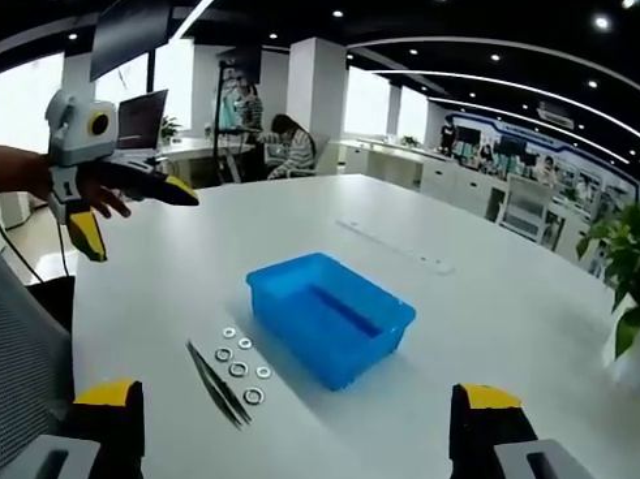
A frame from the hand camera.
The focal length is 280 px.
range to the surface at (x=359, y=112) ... 5.02 m
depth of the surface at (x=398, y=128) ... 5.73 m
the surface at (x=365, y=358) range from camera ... 0.23 m
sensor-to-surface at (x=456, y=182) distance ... 2.39 m
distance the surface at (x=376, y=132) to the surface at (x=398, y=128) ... 0.71 m
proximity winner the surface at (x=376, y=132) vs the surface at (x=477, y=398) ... The surface at (x=477, y=398)
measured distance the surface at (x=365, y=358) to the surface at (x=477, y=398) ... 0.16 m
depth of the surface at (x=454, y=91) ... 5.11 m
